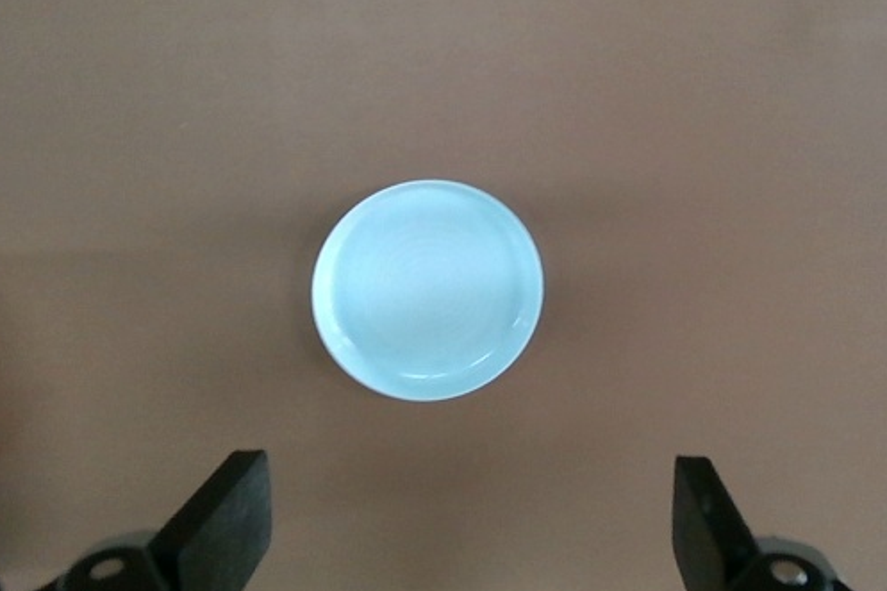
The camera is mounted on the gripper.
Question: fingers to the light blue plate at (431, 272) how far
Answer: 41.6 cm

